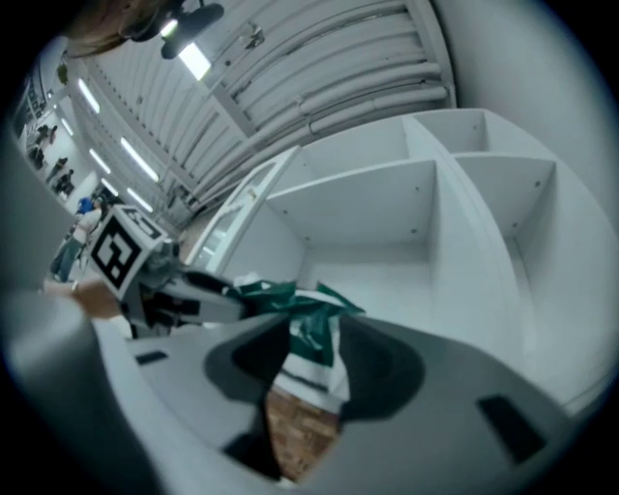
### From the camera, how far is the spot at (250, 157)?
roughly 1.36 m

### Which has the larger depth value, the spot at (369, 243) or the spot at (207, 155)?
the spot at (207, 155)

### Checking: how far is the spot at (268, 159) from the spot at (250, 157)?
roughly 0.27 m

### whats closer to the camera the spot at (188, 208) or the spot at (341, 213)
the spot at (341, 213)

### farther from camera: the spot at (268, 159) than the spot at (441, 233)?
yes

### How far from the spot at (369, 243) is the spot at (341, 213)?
roughly 0.13 m

